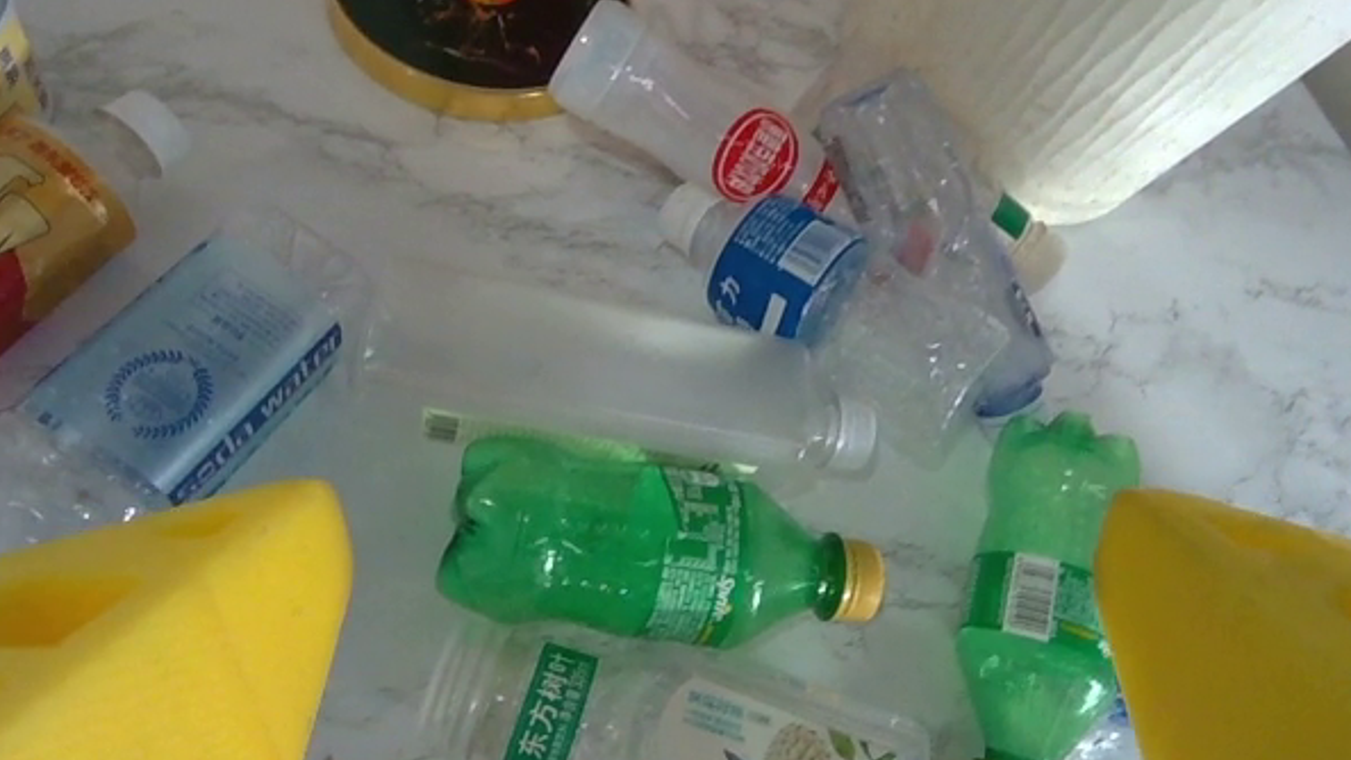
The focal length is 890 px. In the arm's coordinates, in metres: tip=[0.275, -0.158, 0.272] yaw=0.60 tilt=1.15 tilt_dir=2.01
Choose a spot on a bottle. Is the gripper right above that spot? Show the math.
Bottle: at (658, 551)
Going straight down, the gripper lands at: (467, 744)
Offset right in the picture ≈ 0.049 m
Offset up in the picture ≈ 0.056 m
Picture right, in the arm's axes = (cos(yaw), sin(yaw)) = (cos(0.60), sin(0.60)) = (0.825, 0.565)
Picture up, in the arm's axes = (-sin(yaw), cos(yaw)) = (-0.565, 0.825)
Move = offset right × picture right + offset up × picture up = 0.049 × (0.825, 0.565) + 0.056 × (-0.565, 0.825) = (0.009, 0.074) m
New position = tip + move = (0.275, -0.158) + (0.009, 0.074) = (0.284, -0.084) m
Distance to move = √(0.009² + 0.074²) = 0.075 m
Lined up (within 0.02 m)? 0.075 ≥ 0.02, so no
